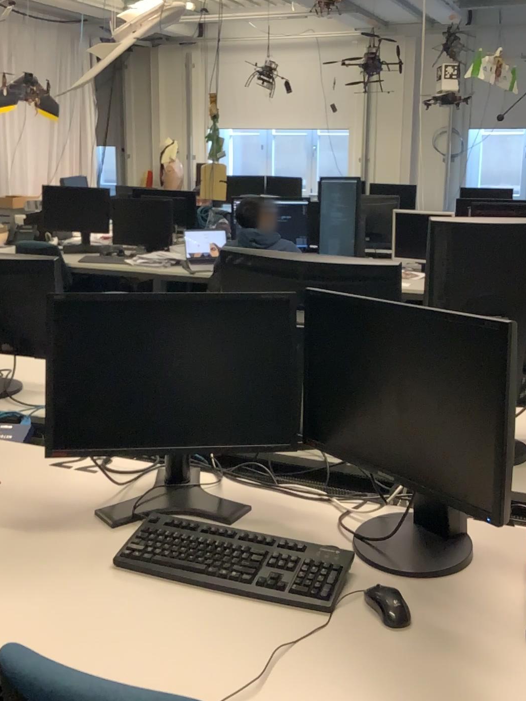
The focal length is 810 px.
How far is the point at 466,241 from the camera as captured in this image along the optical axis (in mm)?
2123

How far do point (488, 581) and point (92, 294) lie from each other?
1026 mm

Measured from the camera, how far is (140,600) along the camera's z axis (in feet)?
4.97

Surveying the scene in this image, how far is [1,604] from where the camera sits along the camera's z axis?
1.50 meters

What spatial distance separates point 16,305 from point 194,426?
1.11 meters

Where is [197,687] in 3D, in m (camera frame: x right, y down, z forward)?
(-0.10, 0.52, 1.30)

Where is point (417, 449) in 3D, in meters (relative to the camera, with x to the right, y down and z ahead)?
(0.30, 0.19, 1.58)

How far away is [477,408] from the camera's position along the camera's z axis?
4.74ft

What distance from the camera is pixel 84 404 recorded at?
1.81 meters

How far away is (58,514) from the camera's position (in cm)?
186

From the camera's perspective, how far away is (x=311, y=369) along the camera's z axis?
1810 millimetres

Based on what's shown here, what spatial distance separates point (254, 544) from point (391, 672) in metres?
0.43

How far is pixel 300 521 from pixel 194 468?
1.35 feet

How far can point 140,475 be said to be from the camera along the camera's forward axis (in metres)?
2.08

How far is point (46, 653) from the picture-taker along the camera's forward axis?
1.37 metres

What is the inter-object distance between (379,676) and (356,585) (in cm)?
27

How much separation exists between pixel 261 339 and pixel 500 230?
74 cm

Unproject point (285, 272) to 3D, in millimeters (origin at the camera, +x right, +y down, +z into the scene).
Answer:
(62, -223, 2284)
